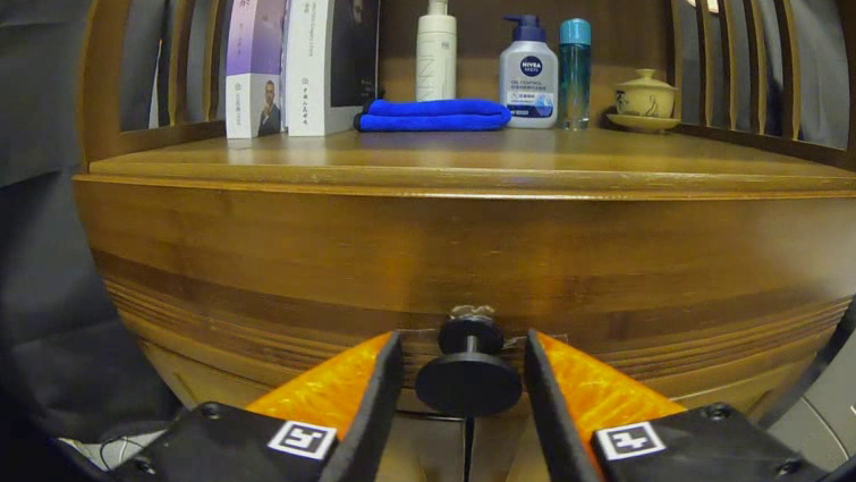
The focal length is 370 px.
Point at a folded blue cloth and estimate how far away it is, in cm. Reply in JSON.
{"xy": [433, 115], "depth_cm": 32.0}
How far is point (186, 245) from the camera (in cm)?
14.6
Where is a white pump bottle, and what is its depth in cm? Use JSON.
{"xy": [437, 45], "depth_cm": 35.6}
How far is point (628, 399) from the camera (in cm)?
8.5
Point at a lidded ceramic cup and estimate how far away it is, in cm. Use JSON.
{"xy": [645, 99], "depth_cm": 36.8}
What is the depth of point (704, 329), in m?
0.149
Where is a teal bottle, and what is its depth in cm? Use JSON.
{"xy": [575, 69], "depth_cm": 37.4}
